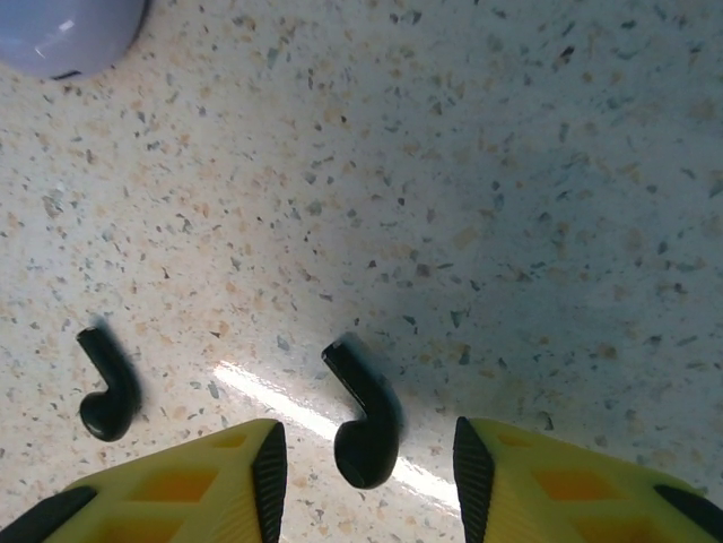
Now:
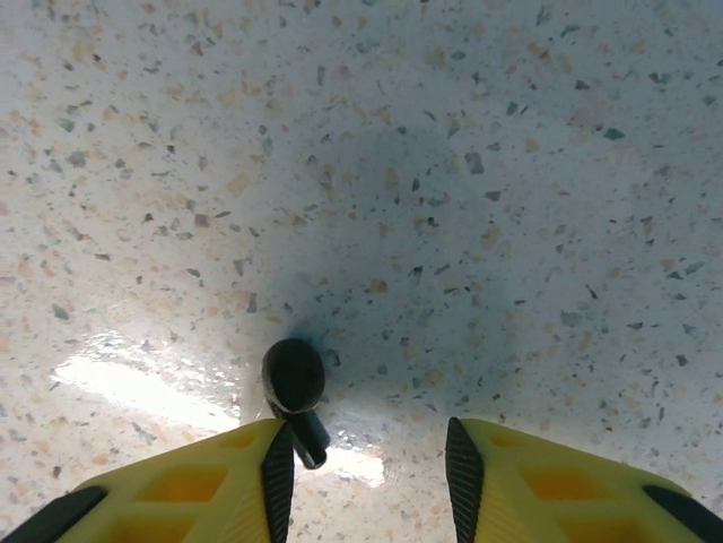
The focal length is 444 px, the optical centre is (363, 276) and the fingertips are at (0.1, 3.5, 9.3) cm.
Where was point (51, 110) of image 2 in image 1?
[298, 165]
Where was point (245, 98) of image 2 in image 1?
[480, 155]
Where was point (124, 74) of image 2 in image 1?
[366, 133]
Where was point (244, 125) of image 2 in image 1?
[477, 180]
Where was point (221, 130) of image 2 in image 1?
[453, 185]
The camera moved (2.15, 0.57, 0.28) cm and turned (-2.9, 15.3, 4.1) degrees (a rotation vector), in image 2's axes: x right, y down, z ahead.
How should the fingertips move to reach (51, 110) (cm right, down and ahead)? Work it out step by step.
Match in image 1: (298, 165)
Lens distortion: small
With the camera's turn undone = (298, 165) rotated by (2.9, -15.3, -4.1) degrees = (157, 140)
Parallax in x = 157 − 51 = 106 px
Pixels from centre = 157 − 363 = -206 px
Depth = (focal length × move right − pixels from centre × move ahead) / parallax = (444 × 2.15 − (-206) × 0.28) / 106 = (954.6 − (-57.68)) / 106 = 1012.28 / 106 = 9.5 cm
Right of the camera = (x − centre x) × depth / focal length = (51 − 363) × 9.5 / 444 = -6.7 cm
Down from the camera = (y − centre y) × depth / focal length = (110 − 276) × 9.5 / 444 = -3.6 cm
Offset = (right, down, depth) − fingertips = (-6.7, -3.6, 9.5) − (0.1, 3.5, 9.3) = (-6.8, -7.1, 0.2) cm
Is that point where the fingertips would close? no
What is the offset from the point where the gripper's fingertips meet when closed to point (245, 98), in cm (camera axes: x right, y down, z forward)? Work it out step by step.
Match in image 1: (480, 155)
Lens distortion: small
With the camera's turn undone = (480, 155) rotated by (2.9, -15.3, -4.1) degrees = (350, 131)
Parallax in x = 350 − 245 = 105 px
Pixels from centre = 350 − 363 = -13 px
Depth = (focal length × move right − pixels from centre × move ahead) / parallax = (444 × 2.15 − (-13) × 0.28) / 105 = (954.6 − (-3.64)) / 105 = 958.24 / 105 = 9.1 cm
Right of the camera = (x − centre x) × depth / focal length = (245 − 363) × 9.1 / 444 = -2.4 cm
Down from the camera = (y − centre y) × depth / focal length = (98 − 276) × 9.1 / 444 = -3.6 cm
Offset = (right, down, depth) − fingertips = (-2.4, -3.6, 9.1) − (0.1, 3.5, 9.3) = (-2.5, -7.1, -0.2) cm
Is that point where the fingertips would close? no
